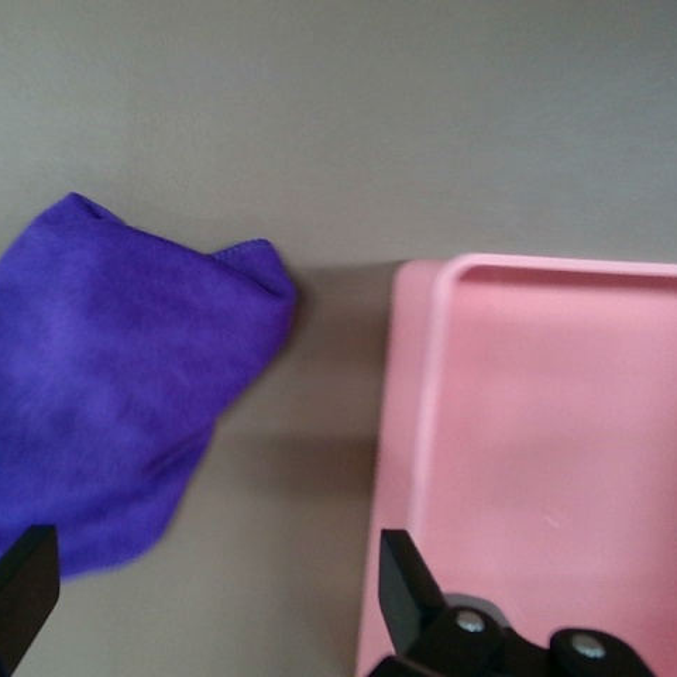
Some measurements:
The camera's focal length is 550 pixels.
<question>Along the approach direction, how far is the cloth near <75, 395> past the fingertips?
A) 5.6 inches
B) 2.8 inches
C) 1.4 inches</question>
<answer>A)</answer>
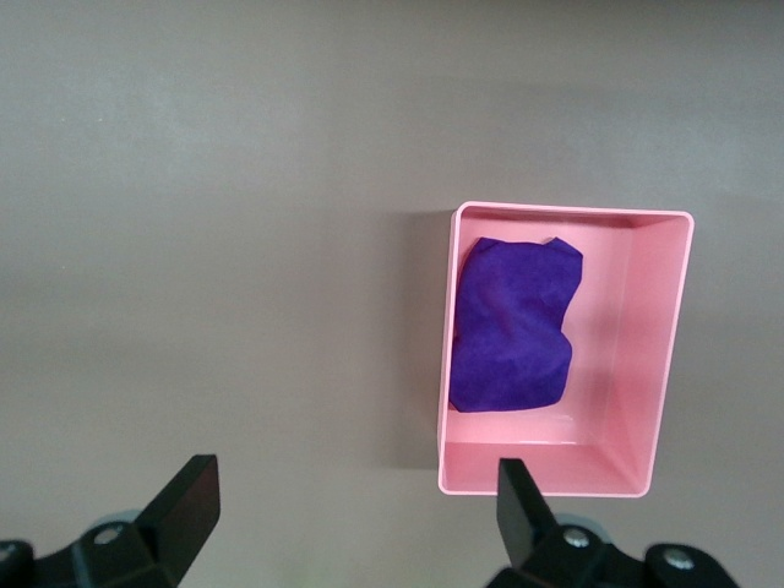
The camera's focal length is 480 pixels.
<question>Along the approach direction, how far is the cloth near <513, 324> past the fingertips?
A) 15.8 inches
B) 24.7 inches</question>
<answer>A)</answer>
